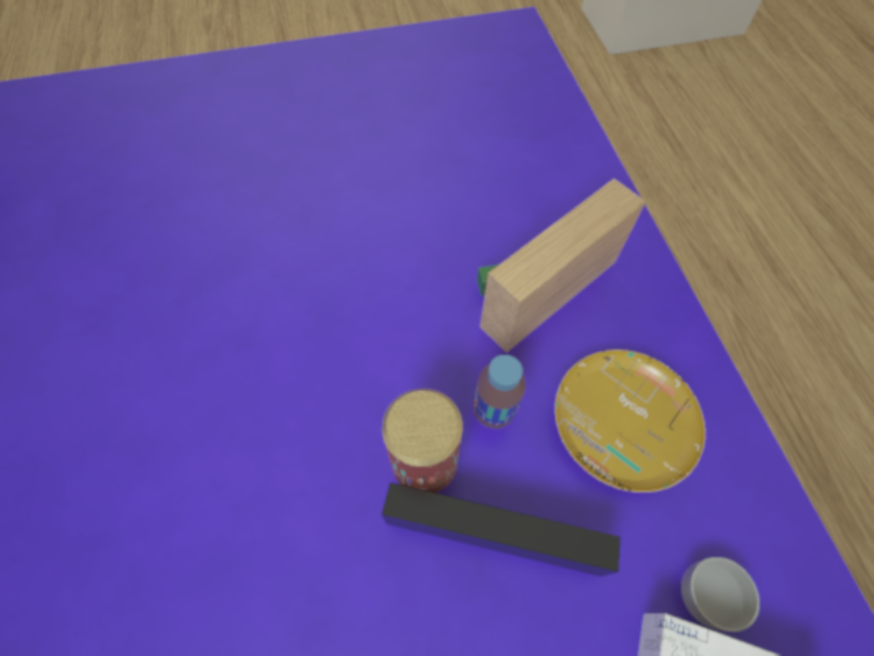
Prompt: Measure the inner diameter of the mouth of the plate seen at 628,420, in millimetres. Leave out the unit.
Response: 149

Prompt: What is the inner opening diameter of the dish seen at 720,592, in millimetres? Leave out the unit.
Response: 54

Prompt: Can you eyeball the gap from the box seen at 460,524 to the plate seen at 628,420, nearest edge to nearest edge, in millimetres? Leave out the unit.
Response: 51

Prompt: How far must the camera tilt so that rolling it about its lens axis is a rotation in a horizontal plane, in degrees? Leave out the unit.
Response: 29

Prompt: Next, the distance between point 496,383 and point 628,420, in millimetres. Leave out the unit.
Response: 175

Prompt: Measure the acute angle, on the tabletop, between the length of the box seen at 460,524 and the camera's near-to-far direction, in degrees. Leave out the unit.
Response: 77

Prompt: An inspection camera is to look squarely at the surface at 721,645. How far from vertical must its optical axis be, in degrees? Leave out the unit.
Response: 0

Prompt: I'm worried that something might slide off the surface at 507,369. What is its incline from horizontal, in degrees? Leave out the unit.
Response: 0

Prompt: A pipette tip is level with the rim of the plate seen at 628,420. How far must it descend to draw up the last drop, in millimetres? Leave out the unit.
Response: 14

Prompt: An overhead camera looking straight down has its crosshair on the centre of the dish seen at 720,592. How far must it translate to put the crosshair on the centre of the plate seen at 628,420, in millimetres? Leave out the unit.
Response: 171

